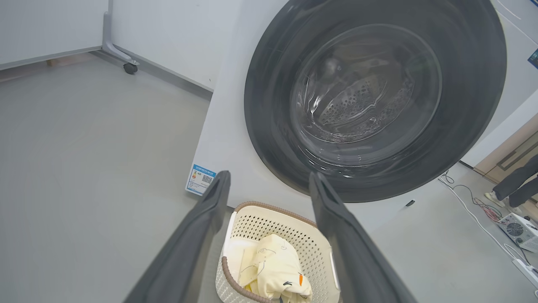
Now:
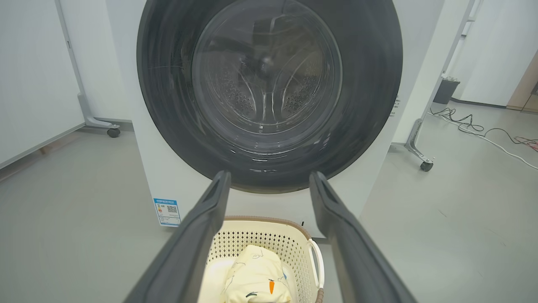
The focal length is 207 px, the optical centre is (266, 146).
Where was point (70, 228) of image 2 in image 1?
[84, 163]
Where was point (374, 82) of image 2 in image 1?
[451, 140]
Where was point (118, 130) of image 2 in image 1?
[136, 68]
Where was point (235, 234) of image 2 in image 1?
[259, 219]
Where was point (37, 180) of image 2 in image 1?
[43, 95]
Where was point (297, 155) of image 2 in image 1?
[353, 173]
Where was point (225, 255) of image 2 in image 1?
[246, 236]
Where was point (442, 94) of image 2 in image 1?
hidden
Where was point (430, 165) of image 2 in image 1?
[412, 202]
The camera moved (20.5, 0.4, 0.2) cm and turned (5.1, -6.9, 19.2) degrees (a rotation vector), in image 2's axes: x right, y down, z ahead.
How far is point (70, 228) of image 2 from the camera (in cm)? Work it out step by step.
Same point in image 1: (84, 163)
Lens distortion: too large to triangulate
Estimated depth ≈ 59.8 cm
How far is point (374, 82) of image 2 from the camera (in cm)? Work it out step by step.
Same point in image 1: (451, 140)
Lens distortion: too large to triangulate
Estimated depth ≈ 35.2 cm
